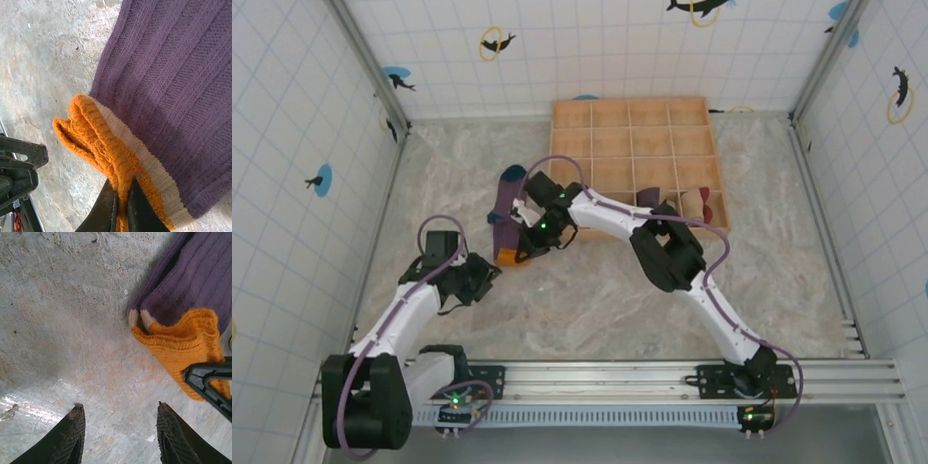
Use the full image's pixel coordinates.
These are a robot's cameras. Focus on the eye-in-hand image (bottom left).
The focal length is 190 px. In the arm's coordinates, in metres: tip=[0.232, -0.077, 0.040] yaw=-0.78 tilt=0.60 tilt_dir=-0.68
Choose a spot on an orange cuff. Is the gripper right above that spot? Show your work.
Orange cuff: at (184, 348)
Going straight down, the gripper lands at: (91, 382)
Gap right in the picture ≈ 0.043 m
Gap up in the picture ≈ 0.025 m
Picture right, in the arm's axes = (cos(yaw), sin(yaw)) = (cos(-0.78), sin(-0.78)) = (0.711, -0.703)
Picture up, in the arm's axes = (-sin(yaw), cos(yaw)) = (0.703, 0.711)
Move = gap right · picture right + gap up · picture up = 0.043 · (0.711, -0.703) + 0.025 · (0.703, 0.711) = (0.048, -0.012) m
New position = tip + move = (0.232, -0.077) + (0.048, -0.012) = (0.280, -0.089) m
Length of the move = √(0.048² + (-0.012)²) = 0.049 m
Lined up (within 0.02 m)? 0.049 ≥ 0.02, so no
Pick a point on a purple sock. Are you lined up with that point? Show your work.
Purple sock: at (211, 275)
Going straight down, the gripper lands at: (91, 382)
Gap right in the picture ≈ 0.106 m
Gap up in the picture ≈ 0.060 m
Picture right, in the arm's axes = (cos(yaw), sin(yaw)) = (cos(-0.78), sin(-0.78)) = (0.711, -0.703)
Picture up, in the arm's axes = (-sin(yaw), cos(yaw)) = (0.703, 0.711)
Move = gap right · picture right + gap up · picture up = 0.106 · (0.711, -0.703) + 0.060 · (0.703, 0.711) = (0.118, -0.032) m
New position = tip + move = (0.232, -0.077) + (0.118, -0.032) = (0.350, -0.109) m
Length of the move = √(0.118² + (-0.032)²) = 0.122 m
Lined up (within 0.02 m)? 0.122 ≥ 0.02, so no
